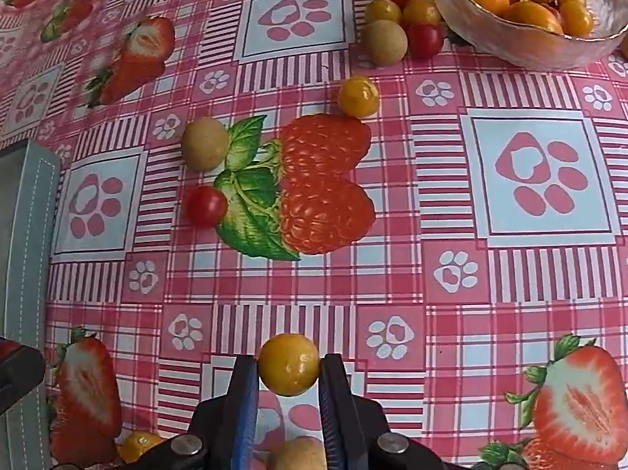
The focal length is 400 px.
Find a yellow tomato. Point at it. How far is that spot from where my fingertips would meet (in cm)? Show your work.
Where the fingertips would meet: at (289, 378), depth ~ 12.9 cm
Yellow tomato: at (290, 362), depth ~ 11.7 cm
Forward = object depth - fingertip depth = 11.7 - 12.9 = -1.2 cm
Right of the fingertips ~ 0.0 cm
Down from the fingertips ~ -0.9 cm
Distance = sqrt(forward**2 + right**2 + down**2) = sqrt((-1.2)**2 + 0.0**2 + (-0.9)**2) = 1.5 cm
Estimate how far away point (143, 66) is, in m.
0.250
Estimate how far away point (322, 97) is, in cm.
20.2
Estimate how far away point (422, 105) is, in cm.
18.3
